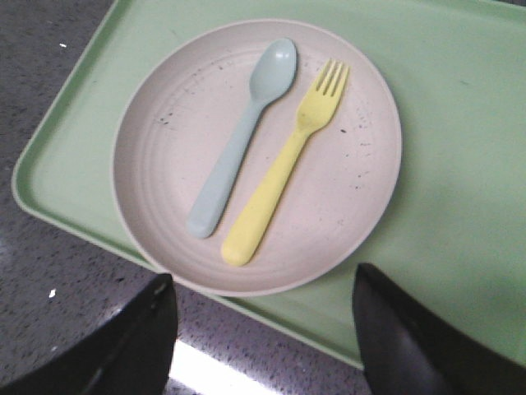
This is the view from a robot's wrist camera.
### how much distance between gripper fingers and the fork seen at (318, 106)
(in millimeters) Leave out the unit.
207

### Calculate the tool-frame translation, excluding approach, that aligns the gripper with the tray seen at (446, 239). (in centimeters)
right: 11.4 / down: 5.0

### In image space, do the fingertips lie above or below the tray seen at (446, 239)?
below

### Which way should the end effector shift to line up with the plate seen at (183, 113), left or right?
left

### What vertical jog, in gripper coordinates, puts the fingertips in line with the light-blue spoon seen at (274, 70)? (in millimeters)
up: 46

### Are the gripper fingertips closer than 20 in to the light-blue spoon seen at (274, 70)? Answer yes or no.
yes

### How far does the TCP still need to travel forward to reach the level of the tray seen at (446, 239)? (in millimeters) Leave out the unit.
134

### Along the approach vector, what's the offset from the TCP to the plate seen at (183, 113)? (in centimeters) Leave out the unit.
22.5

